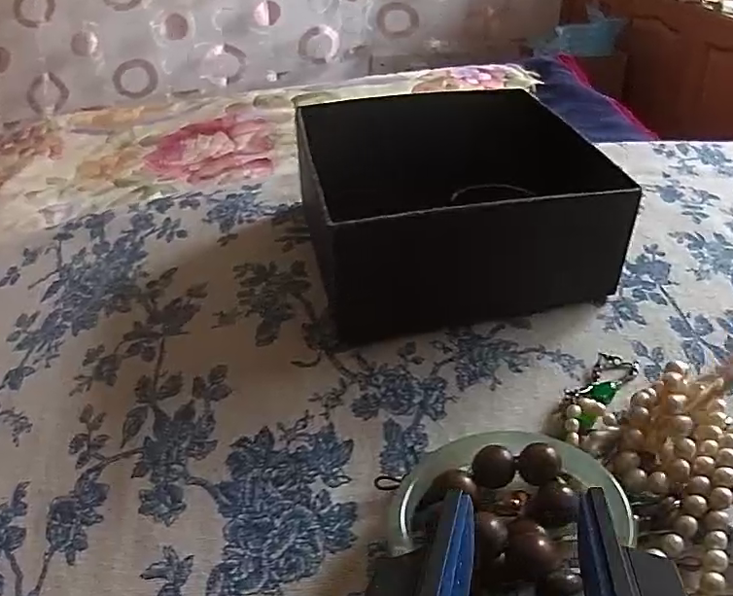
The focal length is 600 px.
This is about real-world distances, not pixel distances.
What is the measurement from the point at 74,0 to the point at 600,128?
1.725 m

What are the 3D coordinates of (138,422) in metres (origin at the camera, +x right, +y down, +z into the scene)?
(-0.091, 0.045, 0.218)

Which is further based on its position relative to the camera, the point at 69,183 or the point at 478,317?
the point at 69,183

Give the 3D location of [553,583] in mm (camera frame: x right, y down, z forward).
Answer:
(46, 74, 136)

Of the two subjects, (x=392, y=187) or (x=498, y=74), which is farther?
(x=498, y=74)

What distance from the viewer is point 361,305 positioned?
0.745ft

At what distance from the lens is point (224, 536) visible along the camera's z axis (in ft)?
0.581

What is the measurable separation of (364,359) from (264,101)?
118.6cm

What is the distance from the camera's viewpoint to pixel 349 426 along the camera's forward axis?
0.209 metres

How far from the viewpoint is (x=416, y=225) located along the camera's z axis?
210 mm

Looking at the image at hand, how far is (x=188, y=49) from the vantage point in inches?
74.84

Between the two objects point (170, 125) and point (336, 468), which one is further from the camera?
point (170, 125)

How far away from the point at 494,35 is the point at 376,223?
85.15 inches

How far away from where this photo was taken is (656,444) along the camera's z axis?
16.3 centimetres

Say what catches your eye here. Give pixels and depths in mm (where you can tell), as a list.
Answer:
- black box (471,242): 219 mm
- pearl strand (684,456)
- dark beads (529,543): 141 mm
- bed (91,398): 229 mm

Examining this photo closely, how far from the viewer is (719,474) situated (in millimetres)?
151

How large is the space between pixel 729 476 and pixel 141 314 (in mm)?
251

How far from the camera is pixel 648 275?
0.269 m
